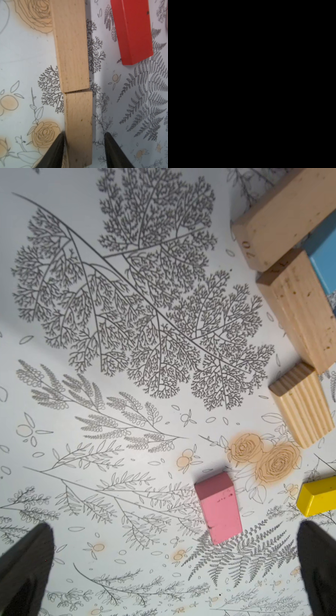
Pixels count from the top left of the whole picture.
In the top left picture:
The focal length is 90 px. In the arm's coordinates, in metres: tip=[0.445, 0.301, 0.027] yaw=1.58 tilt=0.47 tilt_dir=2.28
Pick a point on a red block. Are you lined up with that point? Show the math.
Red block: at (132, 31)
Going straight down, the gripper lands at: (83, 138)
Gap right in the image ≈ 0.047 m
Gap up in the image ≈ 0.097 m
Image right, in the arm's axes = (cos(yaw), sin(yaw)) = (cos(1.58), sin(1.58)) = (-0.009, 1.000)
Image up, in the arm's axes = (-sin(yaw), cos(yaw)) = (-1.000, -0.009)
Move = gap right × image right + gap up × image up = 0.047 × (-0.009, 1.000) + 0.097 × (-1.000, -0.009) = (-0.097, 0.046) m
Goal = tip + move = (0.445, 0.301) + (-0.097, 0.046) = (0.348, 0.347) m
Distance to move = √((-0.097)² + 0.046²) = 0.107 m
Lined up (within 0.02 m)? 0.107 ≥ 0.02, so no
